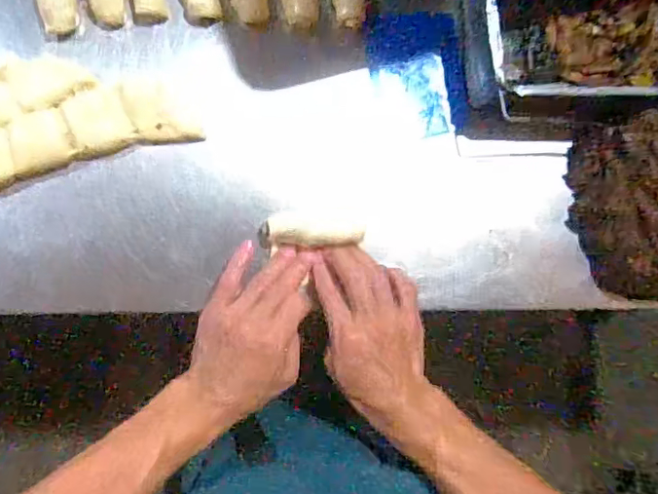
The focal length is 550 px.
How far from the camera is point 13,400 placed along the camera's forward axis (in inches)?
17.70

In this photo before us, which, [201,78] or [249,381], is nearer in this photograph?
[249,381]

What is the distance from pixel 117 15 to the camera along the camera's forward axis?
45.7cm

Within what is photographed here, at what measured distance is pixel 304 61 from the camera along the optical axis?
0.504m

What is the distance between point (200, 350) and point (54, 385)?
14.1cm

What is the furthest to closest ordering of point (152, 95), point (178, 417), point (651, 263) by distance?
point (651, 263) > point (152, 95) > point (178, 417)

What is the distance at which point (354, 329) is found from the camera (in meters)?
0.439

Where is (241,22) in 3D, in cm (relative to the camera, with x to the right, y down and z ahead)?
(-8.0, -20.4, 47.8)

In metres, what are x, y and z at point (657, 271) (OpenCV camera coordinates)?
(0.282, 0.019, 0.513)

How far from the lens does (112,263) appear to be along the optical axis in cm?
47.5

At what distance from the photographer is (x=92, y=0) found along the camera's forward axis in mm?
447

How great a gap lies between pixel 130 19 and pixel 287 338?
313 millimetres

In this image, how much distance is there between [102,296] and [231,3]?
0.289 metres

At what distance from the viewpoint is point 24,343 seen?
464mm

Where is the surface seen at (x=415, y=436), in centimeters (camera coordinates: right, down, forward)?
(6.1, 13.9, 42.4)

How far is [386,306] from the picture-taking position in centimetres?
45.5

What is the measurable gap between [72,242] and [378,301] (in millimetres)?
273

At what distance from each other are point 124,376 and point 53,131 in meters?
0.223

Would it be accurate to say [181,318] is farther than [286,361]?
Yes

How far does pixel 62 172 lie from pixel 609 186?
1.594ft

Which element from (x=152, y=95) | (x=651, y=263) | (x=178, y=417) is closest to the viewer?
(x=178, y=417)

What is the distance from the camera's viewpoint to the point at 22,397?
0.453m

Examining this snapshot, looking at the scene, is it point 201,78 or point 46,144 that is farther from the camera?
point 201,78
